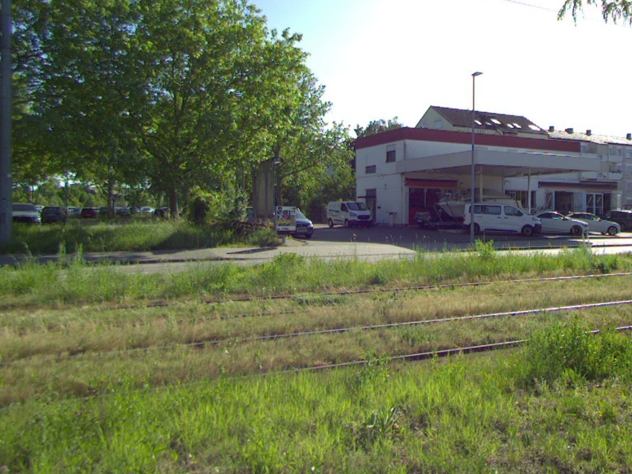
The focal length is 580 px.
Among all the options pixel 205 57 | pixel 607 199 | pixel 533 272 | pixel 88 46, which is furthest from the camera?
pixel 607 199

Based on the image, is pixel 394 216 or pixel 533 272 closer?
pixel 533 272

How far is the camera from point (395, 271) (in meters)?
12.1

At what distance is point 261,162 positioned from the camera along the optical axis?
3068 centimetres

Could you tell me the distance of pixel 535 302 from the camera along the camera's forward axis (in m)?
8.16

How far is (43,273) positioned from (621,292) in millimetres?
9609

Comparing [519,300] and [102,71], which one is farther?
[102,71]

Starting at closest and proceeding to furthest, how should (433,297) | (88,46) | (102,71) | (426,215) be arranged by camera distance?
(433,297)
(88,46)
(102,71)
(426,215)

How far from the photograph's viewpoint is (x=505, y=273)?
1146 cm

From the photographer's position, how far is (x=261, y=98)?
112 feet

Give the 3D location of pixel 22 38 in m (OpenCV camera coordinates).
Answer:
(-12.25, -8.11, 25.86)

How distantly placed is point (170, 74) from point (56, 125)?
9.65m

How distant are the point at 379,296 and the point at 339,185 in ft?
168

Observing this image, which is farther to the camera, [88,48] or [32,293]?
[88,48]

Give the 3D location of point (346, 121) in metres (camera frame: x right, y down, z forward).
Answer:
(3.79, -13.76, 71.33)

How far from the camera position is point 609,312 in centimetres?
732

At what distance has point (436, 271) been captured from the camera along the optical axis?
12.0 meters

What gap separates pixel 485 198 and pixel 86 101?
2243 cm

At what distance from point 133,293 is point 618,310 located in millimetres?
6965

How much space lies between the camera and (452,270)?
40.1 ft

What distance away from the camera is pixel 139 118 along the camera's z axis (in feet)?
107

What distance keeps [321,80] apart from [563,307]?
213 ft

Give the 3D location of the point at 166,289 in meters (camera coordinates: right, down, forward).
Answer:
(-2.39, 0.82, 9.98)
